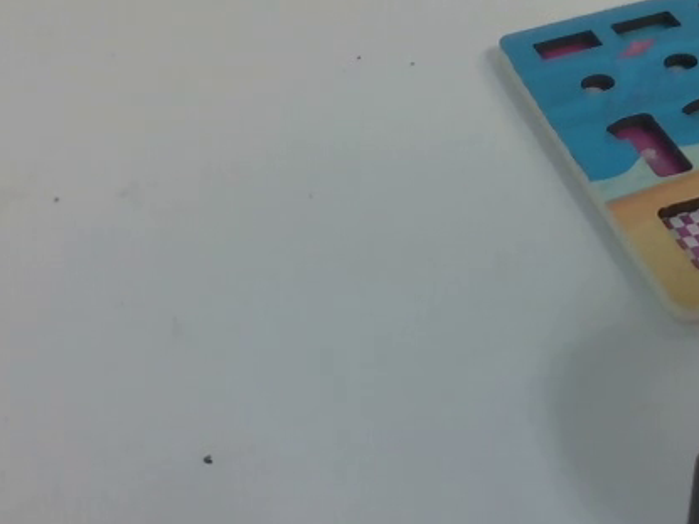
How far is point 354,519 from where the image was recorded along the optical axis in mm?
283

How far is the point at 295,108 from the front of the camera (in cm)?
44.5

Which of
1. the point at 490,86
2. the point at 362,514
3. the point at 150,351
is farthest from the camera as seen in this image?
the point at 490,86

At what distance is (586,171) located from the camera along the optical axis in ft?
1.24

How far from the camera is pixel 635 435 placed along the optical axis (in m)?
0.29

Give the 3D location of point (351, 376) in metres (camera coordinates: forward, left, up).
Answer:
(0.326, -0.001, -0.037)

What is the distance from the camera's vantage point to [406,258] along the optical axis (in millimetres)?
364

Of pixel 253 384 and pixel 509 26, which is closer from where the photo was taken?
pixel 253 384

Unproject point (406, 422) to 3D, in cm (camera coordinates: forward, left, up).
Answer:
(30.7, -1.7, -4.8)

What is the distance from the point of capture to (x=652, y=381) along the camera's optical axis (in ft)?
1.00

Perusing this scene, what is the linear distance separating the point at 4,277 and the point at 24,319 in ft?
0.09

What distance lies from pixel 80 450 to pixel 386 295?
11.1cm

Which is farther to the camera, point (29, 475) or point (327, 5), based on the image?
point (327, 5)

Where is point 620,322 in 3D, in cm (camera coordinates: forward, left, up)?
(32.4, -8.7, -1.9)

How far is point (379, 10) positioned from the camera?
1.636 ft

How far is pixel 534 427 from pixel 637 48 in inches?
8.20

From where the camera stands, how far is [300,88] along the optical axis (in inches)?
17.96

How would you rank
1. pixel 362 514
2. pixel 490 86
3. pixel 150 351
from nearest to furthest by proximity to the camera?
pixel 362 514 < pixel 150 351 < pixel 490 86

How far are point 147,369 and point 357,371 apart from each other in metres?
0.07

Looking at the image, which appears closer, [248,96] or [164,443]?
[164,443]

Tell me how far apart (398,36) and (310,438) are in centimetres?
23.7

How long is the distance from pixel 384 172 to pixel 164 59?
142mm

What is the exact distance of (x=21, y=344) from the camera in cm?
35.9
